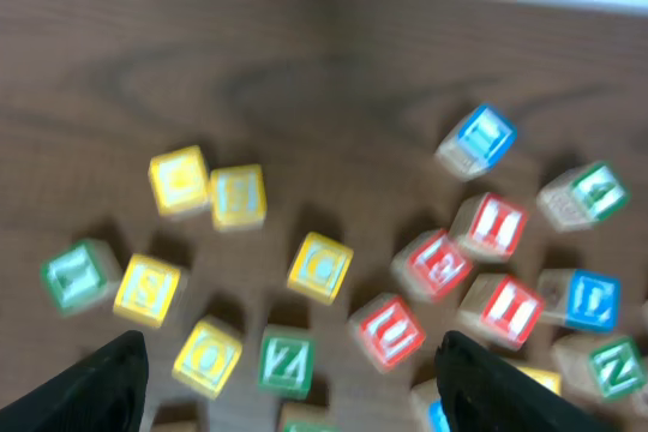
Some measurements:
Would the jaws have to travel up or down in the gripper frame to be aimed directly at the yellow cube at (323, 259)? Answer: Down
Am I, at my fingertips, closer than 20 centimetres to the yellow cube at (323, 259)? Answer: Yes
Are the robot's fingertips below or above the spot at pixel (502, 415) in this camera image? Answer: Above
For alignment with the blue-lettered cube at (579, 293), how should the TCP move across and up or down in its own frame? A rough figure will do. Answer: Right: 0.18 metres / down: 0.07 metres
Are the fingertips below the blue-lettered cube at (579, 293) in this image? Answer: Yes
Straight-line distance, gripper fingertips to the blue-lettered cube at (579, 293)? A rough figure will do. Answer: Approximately 0.22 metres
